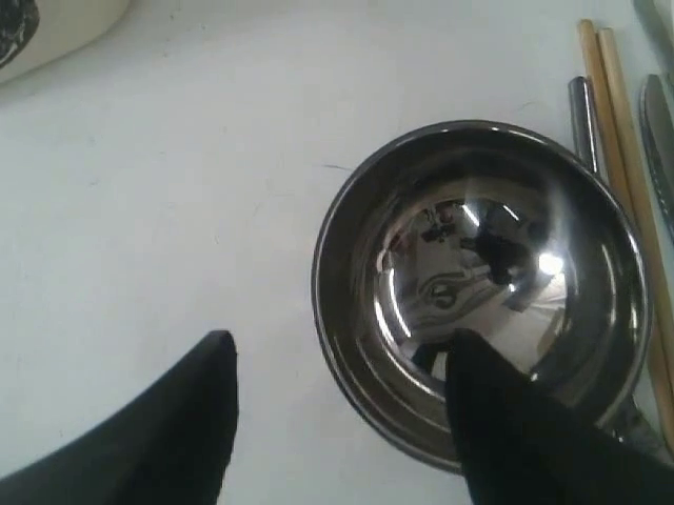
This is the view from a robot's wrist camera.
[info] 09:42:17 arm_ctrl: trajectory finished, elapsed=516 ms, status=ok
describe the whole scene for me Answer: a shiny, dark metal bowl sits on a plain white surface, with two dark gripper fingers reaching in from the bottom. wooden sticks and some metal utensils lie along the right side. part of a pale object with a dark patch shows in the top left corner.
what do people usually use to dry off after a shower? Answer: a towel
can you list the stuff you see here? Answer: a shiny metal bowl, wooden sticks, metal utensils, part of a pale object, dark gripper fingers
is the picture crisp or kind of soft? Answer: a bit soft and grainy
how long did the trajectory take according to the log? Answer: it took 516 ms.
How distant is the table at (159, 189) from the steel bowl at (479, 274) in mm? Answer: 147 mm
